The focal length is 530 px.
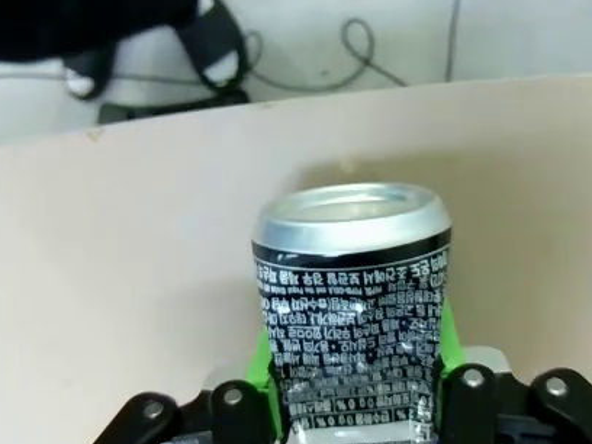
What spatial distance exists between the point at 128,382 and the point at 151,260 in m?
0.05

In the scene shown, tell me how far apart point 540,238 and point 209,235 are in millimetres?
106

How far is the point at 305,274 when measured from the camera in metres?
0.11

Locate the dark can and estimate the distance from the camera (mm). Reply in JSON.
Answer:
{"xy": [348, 338], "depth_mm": 115}

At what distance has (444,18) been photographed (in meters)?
0.92

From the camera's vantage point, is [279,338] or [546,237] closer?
[279,338]

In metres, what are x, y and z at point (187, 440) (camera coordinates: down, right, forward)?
(0.045, -0.023, 0.102)

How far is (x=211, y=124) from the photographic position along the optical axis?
0.16 m

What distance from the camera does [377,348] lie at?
115mm

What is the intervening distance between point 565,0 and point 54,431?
1.06m

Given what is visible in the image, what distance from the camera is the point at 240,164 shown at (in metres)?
0.16

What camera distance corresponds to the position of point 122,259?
0.18 m

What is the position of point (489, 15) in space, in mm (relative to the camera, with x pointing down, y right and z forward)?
(-393, 364, 907)

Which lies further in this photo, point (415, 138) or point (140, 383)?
point (140, 383)

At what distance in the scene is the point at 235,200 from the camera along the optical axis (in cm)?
16.6

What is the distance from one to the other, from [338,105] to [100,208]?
0.09m

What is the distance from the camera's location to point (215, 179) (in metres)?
0.17

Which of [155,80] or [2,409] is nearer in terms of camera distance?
[2,409]
